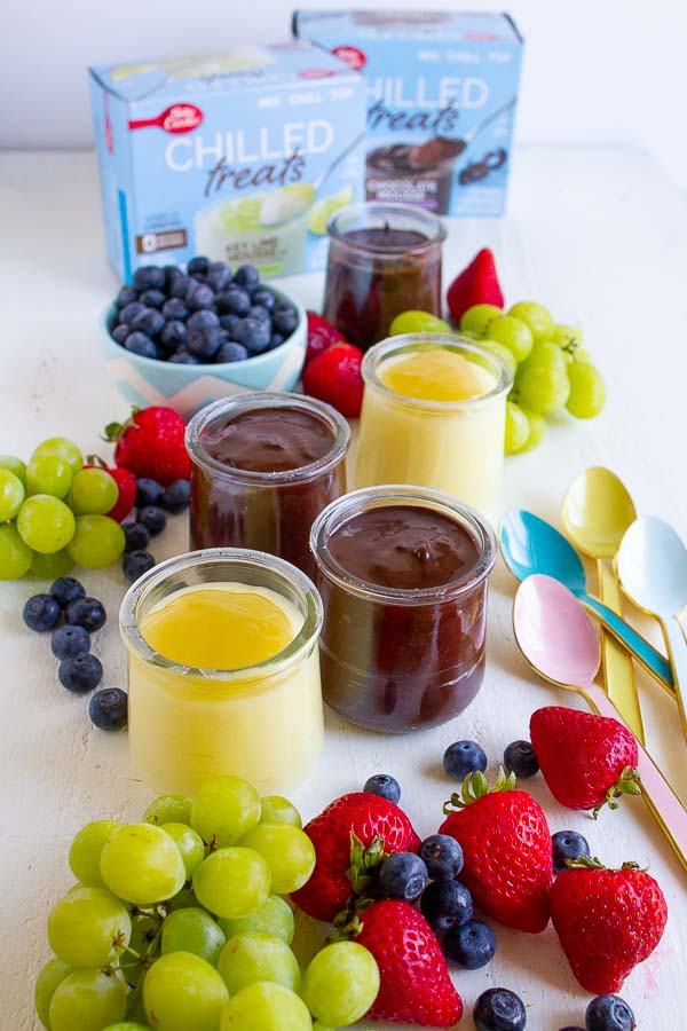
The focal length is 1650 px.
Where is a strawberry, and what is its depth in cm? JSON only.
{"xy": [503, 850], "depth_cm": 60.4}
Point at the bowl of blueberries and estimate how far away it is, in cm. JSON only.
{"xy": [202, 335], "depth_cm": 82.1}
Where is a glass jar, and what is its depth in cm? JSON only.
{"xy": [229, 699], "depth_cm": 61.1}
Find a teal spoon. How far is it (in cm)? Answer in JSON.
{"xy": [568, 571], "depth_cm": 75.5}
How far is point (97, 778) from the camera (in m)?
0.657
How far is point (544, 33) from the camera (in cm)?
116.9
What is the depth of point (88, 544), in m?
0.735
